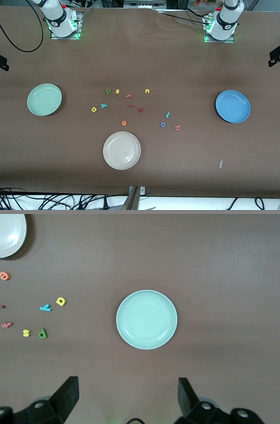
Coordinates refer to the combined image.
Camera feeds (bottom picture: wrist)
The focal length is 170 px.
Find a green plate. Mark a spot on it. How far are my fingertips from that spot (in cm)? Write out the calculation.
Where the fingertips would meet: pixel (129, 381), depth ≈ 16.4 cm
Green plate: pixel (146, 319), depth ≈ 57.0 cm
Forward = object depth − fingertip depth = 57.0 − 16.4 = 40.6 cm
Right of the fingertips ≈ 3.0 cm
Down from the fingertips ≈ -6.0 cm
Distance = √(forward² + right² + down²) = √(40.6² + 3.0² + (-6.0)²) = 41.2 cm
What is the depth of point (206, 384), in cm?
62.2
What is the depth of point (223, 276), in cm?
54.2
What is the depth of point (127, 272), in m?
0.541
